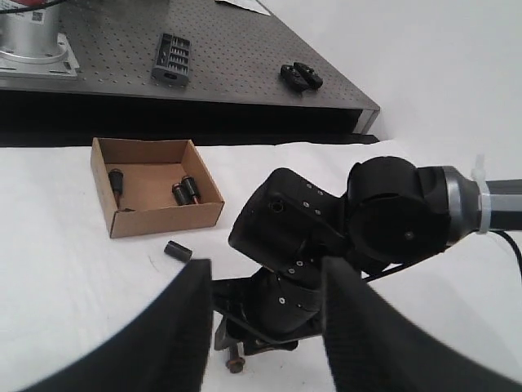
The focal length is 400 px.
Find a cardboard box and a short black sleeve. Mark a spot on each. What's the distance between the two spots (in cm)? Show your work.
Cardboard box: at (167, 219), depth ≈ 53.2 cm
Short black sleeve: at (178, 252), depth ≈ 52.2 cm
Gap across the image ≈ 4.5 cm
Depth gap = 53.2 − 52.2 = 1.0 cm
Distance = √(gap across the image² + depth gap²) = √(4.5² + 1.0²) = 4.6 cm
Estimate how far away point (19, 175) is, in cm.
54.3
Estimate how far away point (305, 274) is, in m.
0.290
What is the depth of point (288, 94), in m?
0.917
